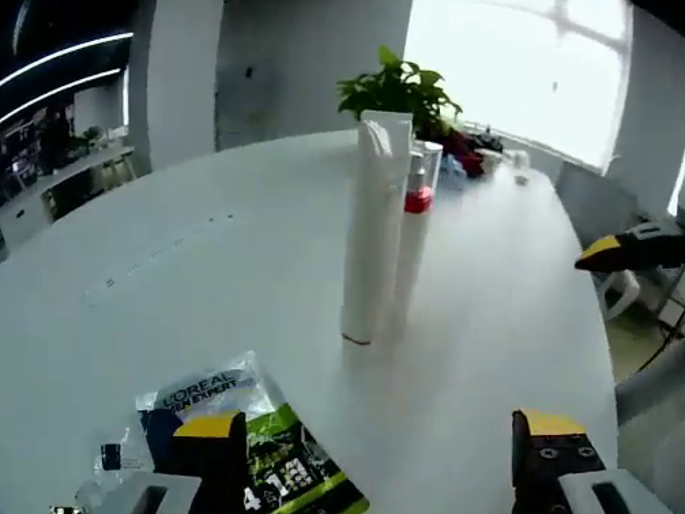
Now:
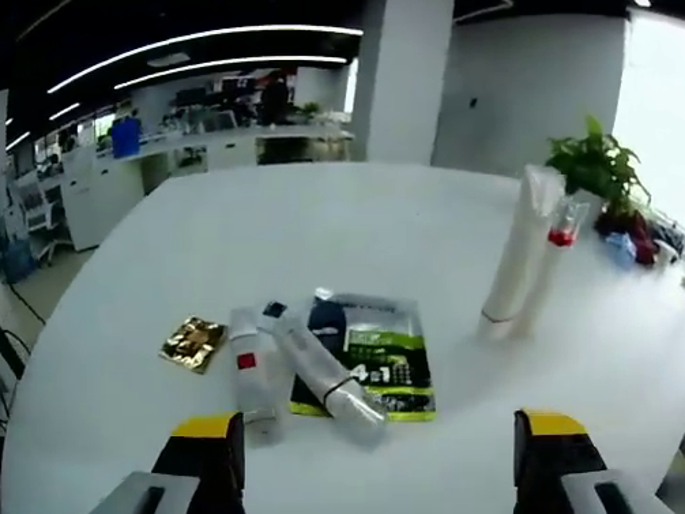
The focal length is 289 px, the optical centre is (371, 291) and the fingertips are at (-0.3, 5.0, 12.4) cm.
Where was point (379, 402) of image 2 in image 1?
out of view
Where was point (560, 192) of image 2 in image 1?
[408, 146]
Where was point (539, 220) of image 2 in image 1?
[389, 188]
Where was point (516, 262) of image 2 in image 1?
[370, 254]
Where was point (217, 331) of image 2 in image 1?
out of view
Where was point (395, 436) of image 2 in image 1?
out of view
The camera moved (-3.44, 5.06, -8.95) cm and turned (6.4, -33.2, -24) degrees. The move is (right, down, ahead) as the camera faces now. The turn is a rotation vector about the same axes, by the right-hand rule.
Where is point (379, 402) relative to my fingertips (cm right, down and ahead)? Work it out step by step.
Match in image 1: out of view, so can't triangulate
Estimated depth ≈ 21.2 cm
Right of the camera ≈ 0.6 cm
Down from the camera ≈ 8.6 cm
Offset = (right, down, depth) - fingertips = (0.6, 8.6, 21.2) - (-0.3, 5.0, 12.4) = (0.9, 3.6, 8.8) cm
Between the fingers? no
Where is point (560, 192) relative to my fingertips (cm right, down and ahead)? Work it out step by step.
Match in image 1: (408, 146)
Lens distortion: too large to triangulate
Estimated depth ≈ 20.9 cm
Right of the camera ≈ 17.0 cm
Down from the camera ≈ -8.9 cm
Offset = (right, down, depth) - fingertips = (17.0, -8.9, 20.9) - (-0.3, 5.0, 12.4) = (17.3, -13.9, 8.5) cm
Between the fingers? no
